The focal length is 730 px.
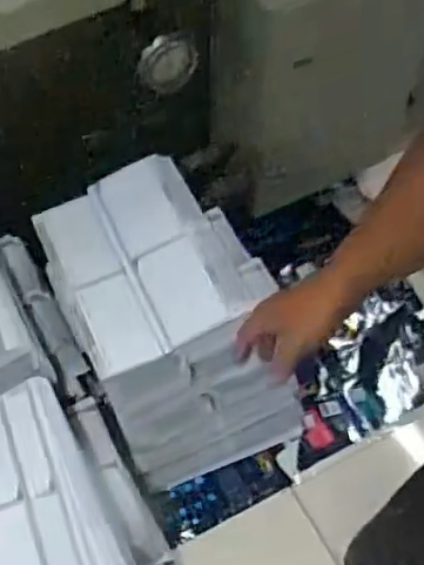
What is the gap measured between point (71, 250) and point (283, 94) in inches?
17.20

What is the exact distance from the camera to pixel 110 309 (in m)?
0.995

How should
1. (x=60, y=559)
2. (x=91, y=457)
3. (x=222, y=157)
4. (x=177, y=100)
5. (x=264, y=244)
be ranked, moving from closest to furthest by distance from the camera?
(x=60, y=559) → (x=91, y=457) → (x=177, y=100) → (x=222, y=157) → (x=264, y=244)

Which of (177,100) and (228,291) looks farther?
(177,100)

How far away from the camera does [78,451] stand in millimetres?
974

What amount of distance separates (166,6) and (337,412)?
0.718m

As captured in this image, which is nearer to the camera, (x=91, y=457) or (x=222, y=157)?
(x=91, y=457)

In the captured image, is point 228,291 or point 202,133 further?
point 202,133

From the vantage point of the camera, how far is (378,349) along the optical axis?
131.9cm

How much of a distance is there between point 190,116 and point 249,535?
2.253 feet

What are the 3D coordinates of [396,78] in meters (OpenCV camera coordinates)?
(0.297, -0.328, 1.253)

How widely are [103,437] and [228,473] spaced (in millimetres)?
293

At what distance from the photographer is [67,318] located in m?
1.089

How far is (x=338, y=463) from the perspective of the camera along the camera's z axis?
49.77 inches

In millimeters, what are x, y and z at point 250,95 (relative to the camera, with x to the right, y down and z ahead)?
(59, -289, 1187)

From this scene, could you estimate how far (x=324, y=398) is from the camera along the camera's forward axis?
4.263 ft

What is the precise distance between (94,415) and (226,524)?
322mm

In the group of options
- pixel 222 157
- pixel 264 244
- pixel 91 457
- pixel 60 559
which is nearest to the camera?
pixel 60 559

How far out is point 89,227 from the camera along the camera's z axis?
1.039 meters

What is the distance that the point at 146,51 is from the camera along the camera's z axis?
1.034 meters

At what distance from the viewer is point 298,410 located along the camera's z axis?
129.0cm

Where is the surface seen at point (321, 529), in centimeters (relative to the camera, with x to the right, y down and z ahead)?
(18.4, 41.5, 121.8)

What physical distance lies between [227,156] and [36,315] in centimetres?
42.9
